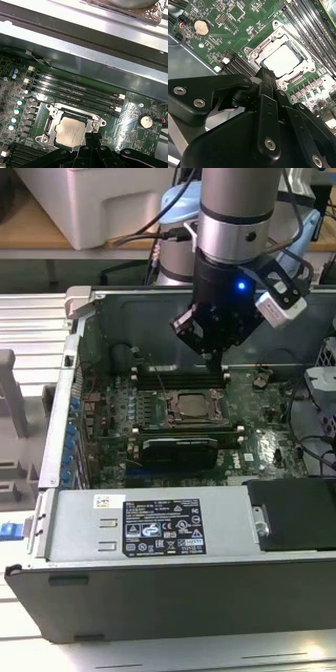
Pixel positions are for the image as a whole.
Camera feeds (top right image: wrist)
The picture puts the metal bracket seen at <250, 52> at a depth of 21.1 centimetres.
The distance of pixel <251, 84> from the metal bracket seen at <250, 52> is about 10.6 centimetres.
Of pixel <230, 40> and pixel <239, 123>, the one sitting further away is pixel <230, 40>.
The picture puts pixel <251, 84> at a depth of 11.7 centimetres.
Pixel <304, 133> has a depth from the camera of 8.2 centimetres.
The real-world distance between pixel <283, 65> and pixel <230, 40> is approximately 8.9 centimetres.
